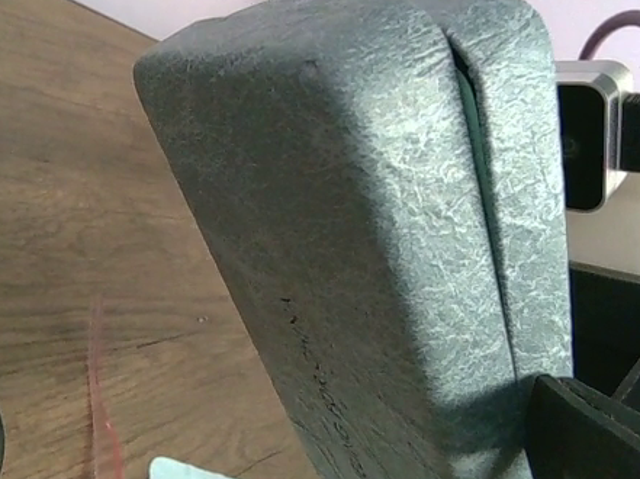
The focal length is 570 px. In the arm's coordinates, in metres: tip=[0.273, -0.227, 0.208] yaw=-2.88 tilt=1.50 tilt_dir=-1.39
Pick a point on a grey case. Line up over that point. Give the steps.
Grey case: pixel (373, 187)
Going straight down, the gripper lands at: (261, 414)
Offset right in the image ≈ -0.024 m (as if seen from straight overhead; perspective puts the point's pixel right of the landing spot)
Offset up in the image ≈ -0.004 m
Image right, in the arm's axes = (cos(yaw), sin(yaw)) = (cos(-2.88), sin(-2.88)) = (-0.966, -0.259)
Image up, in the arm's axes = (-sin(yaw), cos(yaw)) = (0.259, -0.966)
Move = offset right × image right + offset up × image up = -0.024 × (-0.966, -0.259) + (-0.004) × (0.259, -0.966) = (0.022, 0.010) m
New position = tip + move = (0.273, -0.227) + (0.022, 0.010) = (0.295, -0.217) m
Distance to move = √(0.022² + 0.010²) = 0.024 m
Lined up already (within 0.02 m)? 0.024 ≥ 0.02, so no
